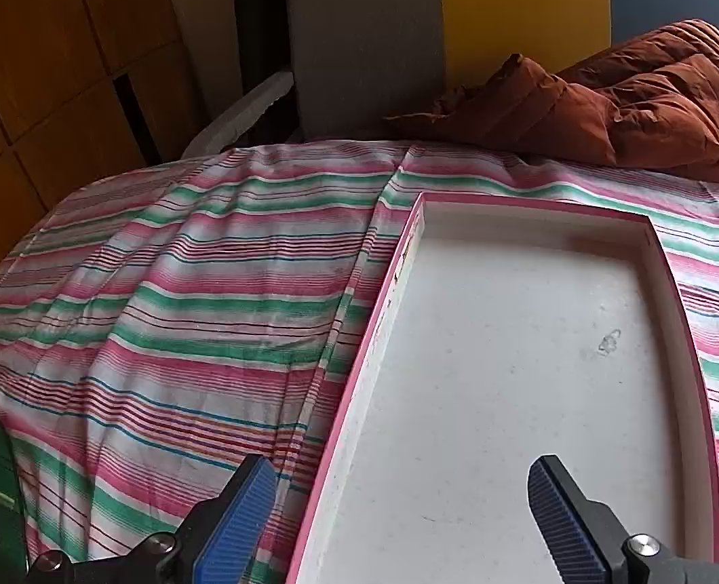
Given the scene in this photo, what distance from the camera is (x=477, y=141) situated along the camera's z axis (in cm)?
42.3

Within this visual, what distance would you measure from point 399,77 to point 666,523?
38.63 inches

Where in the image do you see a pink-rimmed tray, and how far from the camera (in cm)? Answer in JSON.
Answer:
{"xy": [685, 348], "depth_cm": 18.7}

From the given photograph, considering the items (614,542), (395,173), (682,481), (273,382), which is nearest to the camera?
(614,542)

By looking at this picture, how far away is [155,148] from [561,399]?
1.271m

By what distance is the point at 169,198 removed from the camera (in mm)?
481

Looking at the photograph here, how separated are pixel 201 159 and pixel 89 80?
2.188 ft

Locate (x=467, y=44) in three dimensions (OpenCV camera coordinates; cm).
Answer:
(22.4, -56.6, 80.1)

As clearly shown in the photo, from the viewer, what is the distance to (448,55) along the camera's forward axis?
2.728ft

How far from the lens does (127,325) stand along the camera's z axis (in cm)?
32.4

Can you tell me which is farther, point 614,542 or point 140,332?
point 140,332

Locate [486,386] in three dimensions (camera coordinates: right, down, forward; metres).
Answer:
(0.071, 0.052, 0.223)

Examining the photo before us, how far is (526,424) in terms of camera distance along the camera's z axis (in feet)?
0.659

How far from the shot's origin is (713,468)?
0.130 meters

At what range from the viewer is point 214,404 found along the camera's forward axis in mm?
258

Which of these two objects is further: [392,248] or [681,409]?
[392,248]

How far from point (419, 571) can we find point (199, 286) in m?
0.290

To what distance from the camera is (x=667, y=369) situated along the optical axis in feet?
0.661
